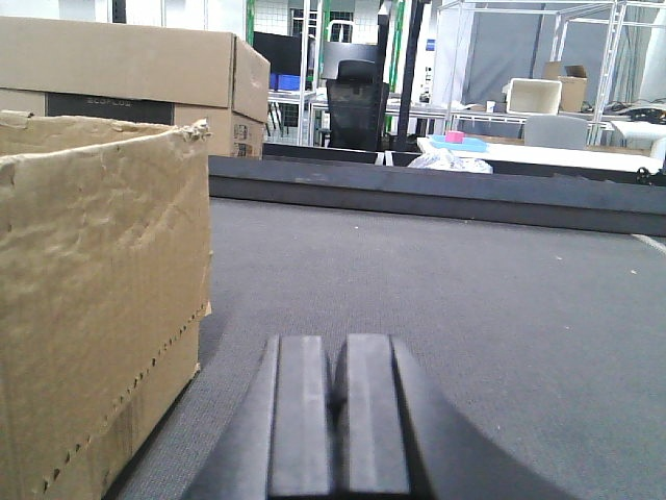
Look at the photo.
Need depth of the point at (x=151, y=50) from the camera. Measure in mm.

Around 945 mm.

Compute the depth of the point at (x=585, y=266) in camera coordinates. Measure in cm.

That's 73.5 cm.

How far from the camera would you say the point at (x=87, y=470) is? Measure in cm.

Looks like 25.9 cm.

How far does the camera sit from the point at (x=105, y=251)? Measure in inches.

The camera is 10.0 in from the point at (x=105, y=251).

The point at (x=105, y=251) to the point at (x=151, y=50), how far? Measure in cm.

I get 80.1 cm.

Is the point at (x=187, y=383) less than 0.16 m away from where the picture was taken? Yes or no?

no

